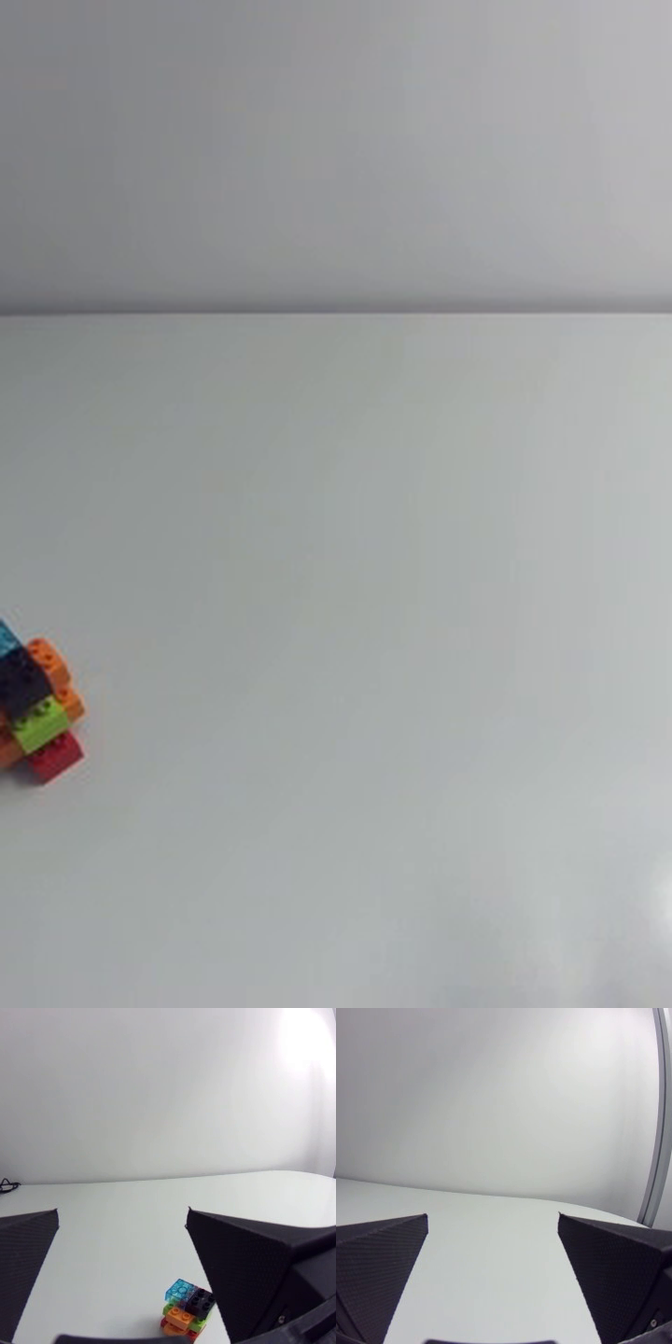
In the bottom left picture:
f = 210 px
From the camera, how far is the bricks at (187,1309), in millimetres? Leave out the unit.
228
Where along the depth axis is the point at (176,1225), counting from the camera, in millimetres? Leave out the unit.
550
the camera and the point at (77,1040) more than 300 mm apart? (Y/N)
Y
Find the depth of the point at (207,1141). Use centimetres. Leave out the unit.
84.7
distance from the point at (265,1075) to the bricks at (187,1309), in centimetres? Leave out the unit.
92.6
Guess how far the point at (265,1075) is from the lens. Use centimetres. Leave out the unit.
80.2
